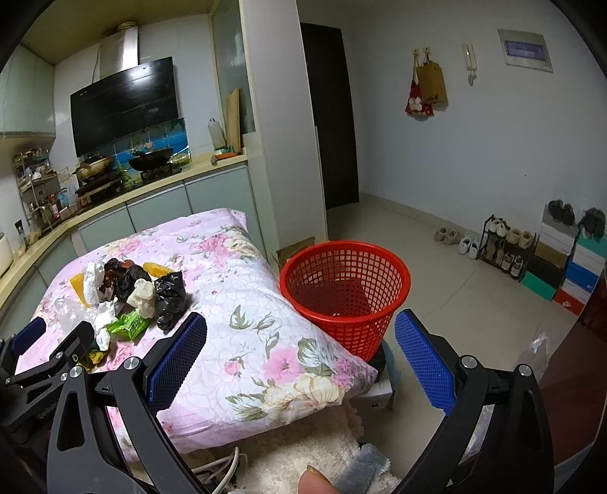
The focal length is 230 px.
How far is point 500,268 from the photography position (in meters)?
1.163

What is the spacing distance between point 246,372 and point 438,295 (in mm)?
1259

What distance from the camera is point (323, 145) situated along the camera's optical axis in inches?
84.54

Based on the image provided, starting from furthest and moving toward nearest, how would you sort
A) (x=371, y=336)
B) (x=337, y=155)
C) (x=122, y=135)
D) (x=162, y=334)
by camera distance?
1. (x=337, y=155)
2. (x=122, y=135)
3. (x=371, y=336)
4. (x=162, y=334)

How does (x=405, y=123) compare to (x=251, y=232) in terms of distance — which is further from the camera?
(x=405, y=123)

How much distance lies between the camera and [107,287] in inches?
11.93

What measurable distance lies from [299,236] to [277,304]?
105.0cm

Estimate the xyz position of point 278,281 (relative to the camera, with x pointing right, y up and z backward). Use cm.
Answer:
(-3.6, -5.1, -36.9)

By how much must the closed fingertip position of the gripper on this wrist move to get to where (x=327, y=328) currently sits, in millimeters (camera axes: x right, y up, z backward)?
(33, -65, -160)

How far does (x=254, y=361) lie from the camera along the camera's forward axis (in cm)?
21.8

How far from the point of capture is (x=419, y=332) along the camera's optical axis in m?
0.084

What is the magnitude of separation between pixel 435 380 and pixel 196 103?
6.396ft

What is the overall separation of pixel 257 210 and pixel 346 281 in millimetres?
1047

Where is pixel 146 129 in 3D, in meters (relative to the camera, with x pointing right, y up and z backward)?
(-1.143, 0.885, -1.277)

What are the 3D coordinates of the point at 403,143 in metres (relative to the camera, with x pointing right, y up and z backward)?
(0.924, 0.952, -1.806)

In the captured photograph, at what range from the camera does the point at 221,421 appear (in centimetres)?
16.1

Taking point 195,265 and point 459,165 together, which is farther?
point 459,165

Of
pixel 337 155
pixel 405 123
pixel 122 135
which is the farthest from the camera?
pixel 337 155

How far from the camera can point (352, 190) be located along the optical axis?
2517mm

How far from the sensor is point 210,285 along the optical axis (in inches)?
13.25

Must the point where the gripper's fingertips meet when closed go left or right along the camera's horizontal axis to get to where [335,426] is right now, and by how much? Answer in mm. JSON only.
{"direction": "right", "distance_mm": 43}

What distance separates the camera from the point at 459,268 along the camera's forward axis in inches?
50.92

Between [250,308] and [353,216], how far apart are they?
6.689 feet

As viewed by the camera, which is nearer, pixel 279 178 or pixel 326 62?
pixel 279 178

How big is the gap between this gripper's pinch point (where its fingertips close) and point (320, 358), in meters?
0.118

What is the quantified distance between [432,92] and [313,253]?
5.558 ft

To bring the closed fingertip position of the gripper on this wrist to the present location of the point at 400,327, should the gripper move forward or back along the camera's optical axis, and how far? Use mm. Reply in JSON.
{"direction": "back", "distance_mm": 28}
